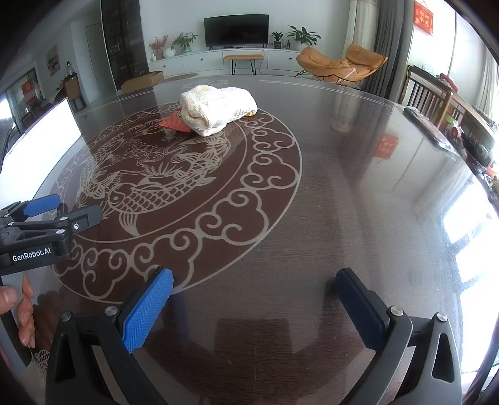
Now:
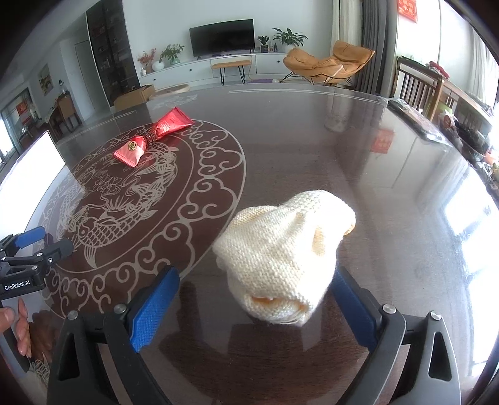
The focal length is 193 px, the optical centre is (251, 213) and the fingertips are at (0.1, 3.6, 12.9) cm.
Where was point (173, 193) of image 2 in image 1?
[231, 163]
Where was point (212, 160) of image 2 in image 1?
[265, 138]
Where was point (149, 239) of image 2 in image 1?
[211, 204]
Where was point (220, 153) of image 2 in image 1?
[272, 134]
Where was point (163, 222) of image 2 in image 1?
[226, 189]
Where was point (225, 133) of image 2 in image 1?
[270, 117]
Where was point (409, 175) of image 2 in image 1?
[410, 182]
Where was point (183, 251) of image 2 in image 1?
[255, 218]
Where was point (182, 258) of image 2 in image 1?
[255, 224]
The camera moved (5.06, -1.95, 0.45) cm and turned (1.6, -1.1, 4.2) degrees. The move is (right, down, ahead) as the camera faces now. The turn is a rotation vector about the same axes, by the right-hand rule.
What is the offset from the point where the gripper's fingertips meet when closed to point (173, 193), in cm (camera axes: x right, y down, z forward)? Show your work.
Match in image 1: (231, 163)
Lens distortion: too large to triangulate
Depth ≈ 15.7 cm
Right of the camera ≈ -6.8 cm
Down from the camera ≈ -1.8 cm
Offset = (right, down, depth) - fingertips = (-6.8, -1.8, 15.7) - (0.1, 3.6, 12.9) = (-6.9, -5.4, 2.8) cm
Is that point where the fingertips would close? no
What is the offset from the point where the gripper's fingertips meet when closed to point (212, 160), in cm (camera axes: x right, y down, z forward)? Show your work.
Match in image 1: (265, 138)
Lens distortion: small
Without the rotation = (265, 138) rotated by (-1.6, 1.1, -4.2) degrees = (263, 143)
Disparity in x = 263 - 212 = 51 px
Pixels from centre = 263 - 251 = 12 px
Depth = (focal length * move right - pixels from centre * move ahead) / disparity = (193 * 5.06 - 12 * 0.45) / 51 = (976.58 - 5.4) / 51 = 971.18 / 51 = 19.0 cm
Right of the camera ≈ -4.0 cm
Down from the camera ≈ -5.5 cm
Offset = (right, down, depth) - fingertips = (-4.0, -5.5, 19.0) - (0.1, 3.6, 12.9) = (-4.1, -9.1, 6.1) cm
Is that point where the fingertips would close? no
